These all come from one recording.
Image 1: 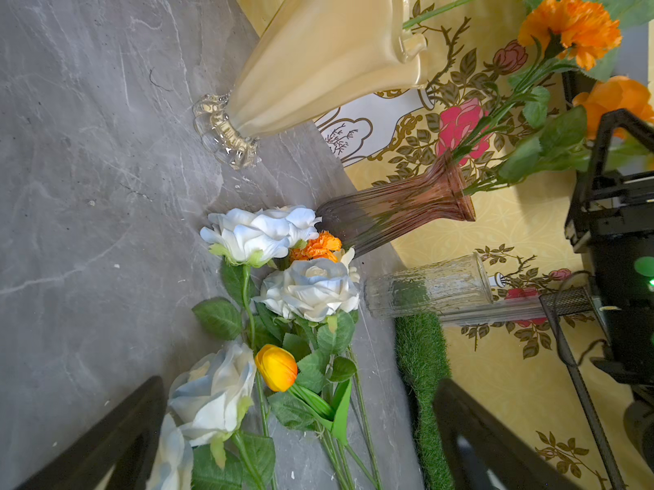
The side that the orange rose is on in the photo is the right.
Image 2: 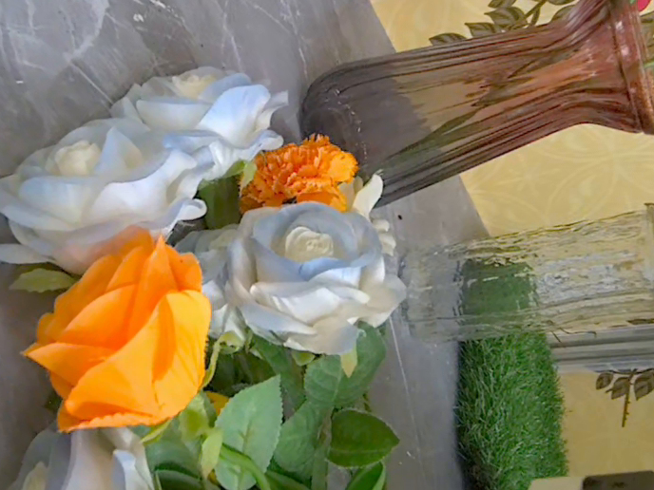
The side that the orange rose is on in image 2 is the left.
